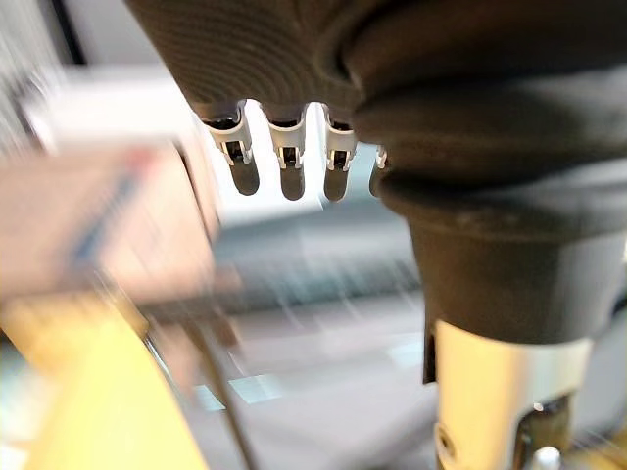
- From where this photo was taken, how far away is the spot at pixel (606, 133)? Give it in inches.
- 1.7 in
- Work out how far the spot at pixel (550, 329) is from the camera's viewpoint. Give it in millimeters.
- 54 mm
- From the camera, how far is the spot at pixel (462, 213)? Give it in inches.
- 2.0 in
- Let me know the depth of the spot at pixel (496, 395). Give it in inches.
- 2.3 in
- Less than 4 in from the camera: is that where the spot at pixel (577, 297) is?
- yes
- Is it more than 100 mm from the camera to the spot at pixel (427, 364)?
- no
